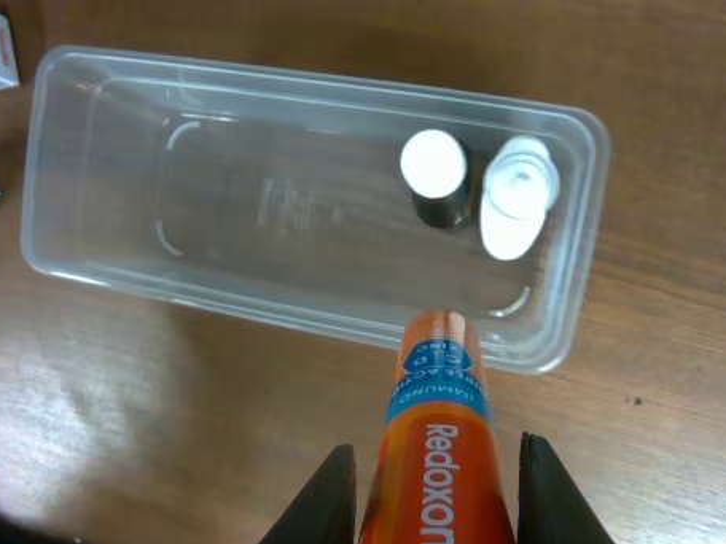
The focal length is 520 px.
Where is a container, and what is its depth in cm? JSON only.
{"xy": [217, 193], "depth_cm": 38.7}
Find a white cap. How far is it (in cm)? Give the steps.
Pixel: (521, 175)
Opposite edges: (489, 252), (541, 142)
Span in pixels = √((541 - 489)² + (252 - 142)²) = 122 px
Real span ≈ 5.9 cm
Distance = focal length × real span / span in pixels = 520 × 5.9 / 122 = 25.1 cm
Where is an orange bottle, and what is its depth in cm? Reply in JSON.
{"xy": [437, 519], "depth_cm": 7.4}
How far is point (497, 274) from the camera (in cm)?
35.7
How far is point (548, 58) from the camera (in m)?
0.344
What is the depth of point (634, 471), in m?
0.349
